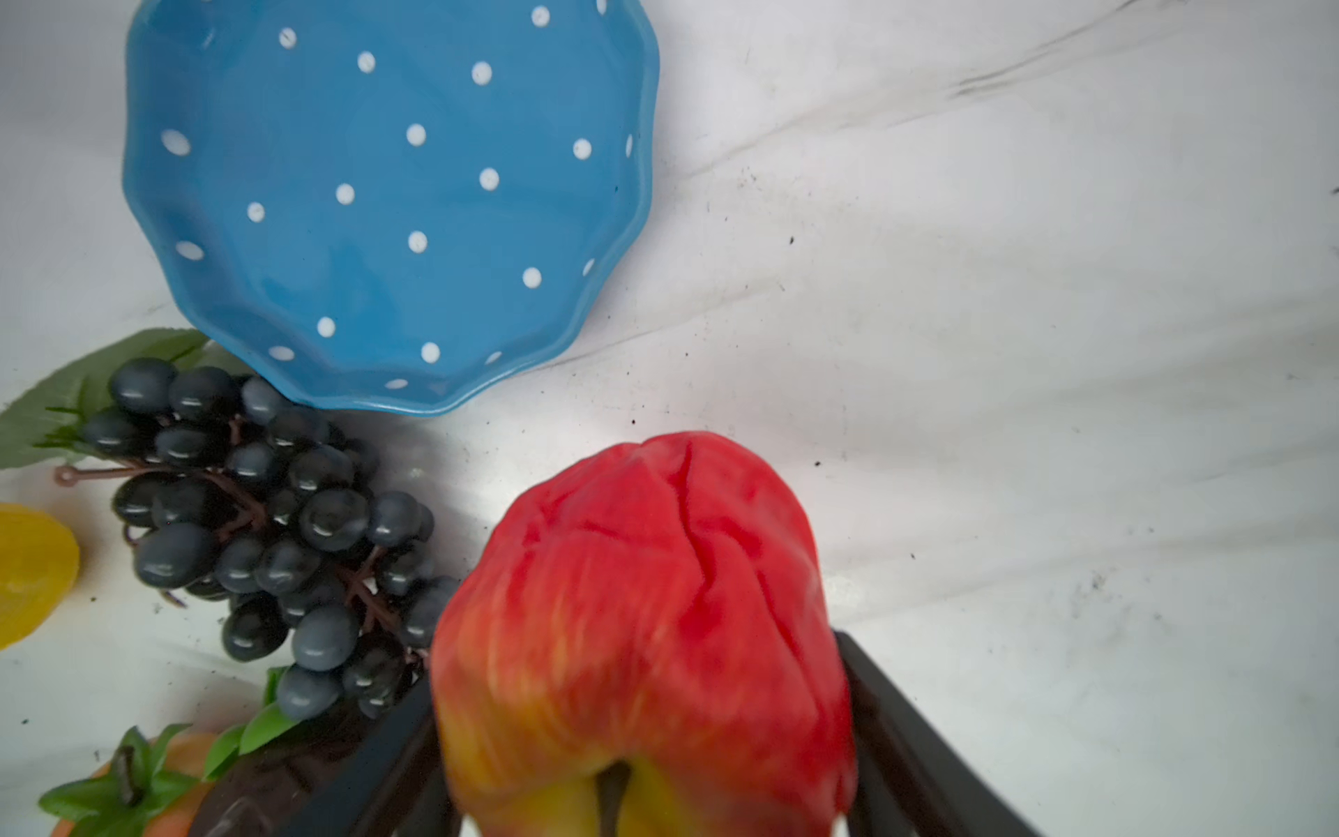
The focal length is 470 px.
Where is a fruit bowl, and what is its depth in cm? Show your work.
Location: (388, 164)
Opposite edges: (130, 207), (648, 207)
Size in the image = 648 − 130 = 518 px
True size ≈ 18.8 cm
Distance = focal length × true size / size in the image = 470 × 18.8 / 518 = 17.1 cm
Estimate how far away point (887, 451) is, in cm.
18.1
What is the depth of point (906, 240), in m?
0.18
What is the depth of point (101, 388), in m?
0.15
